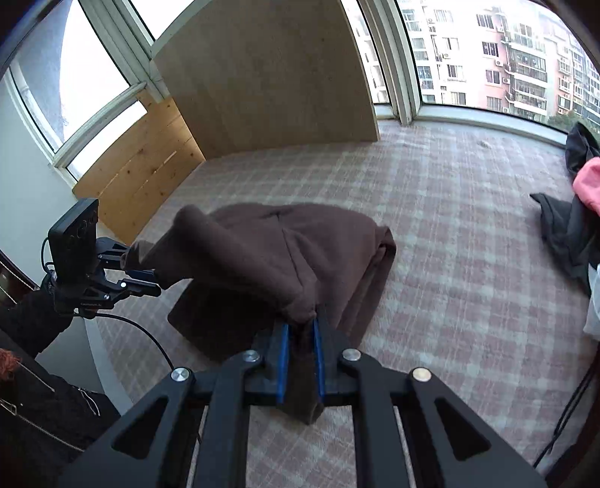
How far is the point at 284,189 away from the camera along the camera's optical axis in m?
0.41

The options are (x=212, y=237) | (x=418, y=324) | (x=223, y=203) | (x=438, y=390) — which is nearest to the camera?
(x=438, y=390)

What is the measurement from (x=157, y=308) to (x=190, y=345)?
131 mm

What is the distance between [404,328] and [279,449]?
0.17m

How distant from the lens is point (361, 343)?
0.20 m

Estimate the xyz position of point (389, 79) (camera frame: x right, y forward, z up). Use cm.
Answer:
(17.5, 35.2, 32.8)

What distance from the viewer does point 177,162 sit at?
0.67 m

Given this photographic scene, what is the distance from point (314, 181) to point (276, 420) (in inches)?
13.79

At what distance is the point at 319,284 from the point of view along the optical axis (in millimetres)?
150

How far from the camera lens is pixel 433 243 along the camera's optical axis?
229 mm

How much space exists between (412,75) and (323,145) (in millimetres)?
249

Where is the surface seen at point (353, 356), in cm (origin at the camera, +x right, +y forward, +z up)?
(2.1, 8.0, -4.3)

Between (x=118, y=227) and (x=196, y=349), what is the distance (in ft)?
1.80

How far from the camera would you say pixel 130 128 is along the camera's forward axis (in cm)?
54.4

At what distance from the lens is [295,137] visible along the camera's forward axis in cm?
48.2

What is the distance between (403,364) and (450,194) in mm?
221

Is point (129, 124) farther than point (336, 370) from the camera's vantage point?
Yes

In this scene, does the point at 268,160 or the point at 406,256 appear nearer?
the point at 406,256

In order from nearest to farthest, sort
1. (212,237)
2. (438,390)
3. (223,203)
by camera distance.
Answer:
1. (438,390)
2. (212,237)
3. (223,203)

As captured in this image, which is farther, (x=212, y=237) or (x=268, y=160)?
(x=268, y=160)

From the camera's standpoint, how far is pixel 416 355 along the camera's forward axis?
6.46 inches

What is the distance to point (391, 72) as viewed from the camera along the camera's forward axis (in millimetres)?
324

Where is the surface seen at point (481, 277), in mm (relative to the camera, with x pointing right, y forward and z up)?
(178, 176, -31)
